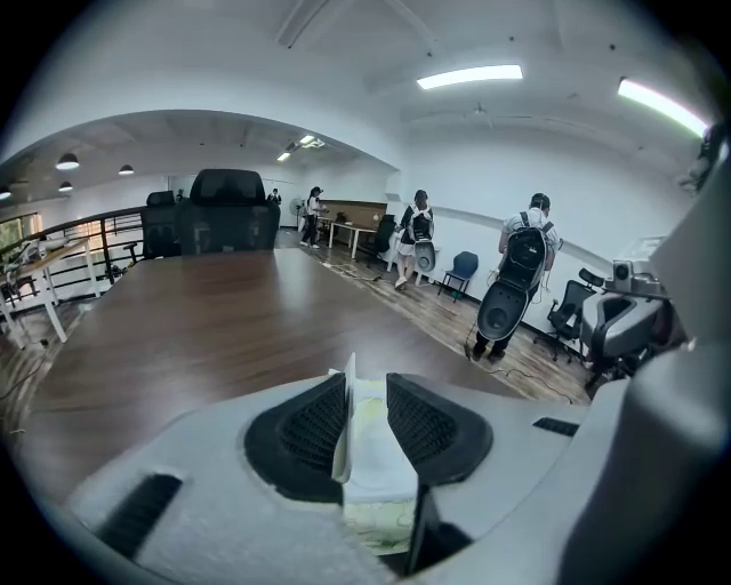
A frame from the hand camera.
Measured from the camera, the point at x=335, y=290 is 52 centimetres away.
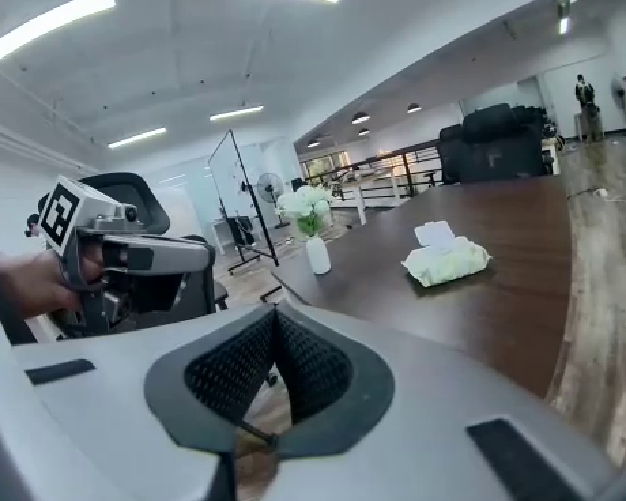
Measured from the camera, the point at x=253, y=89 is 386 centimetres away.
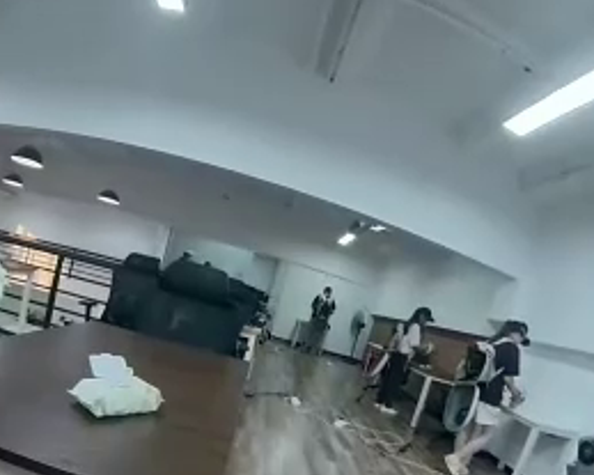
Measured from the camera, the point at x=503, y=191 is 376 centimetres away.
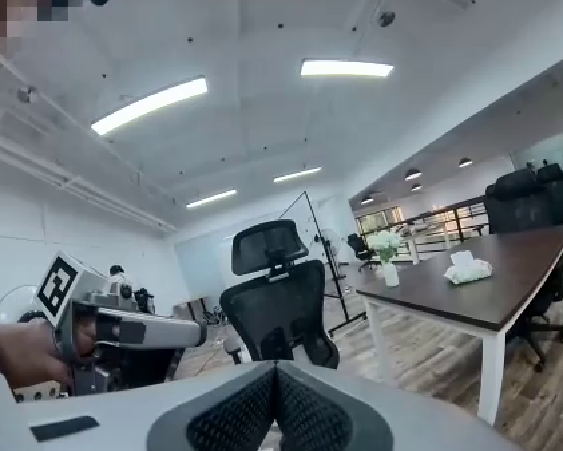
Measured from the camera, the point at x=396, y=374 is 111 centimetres away.
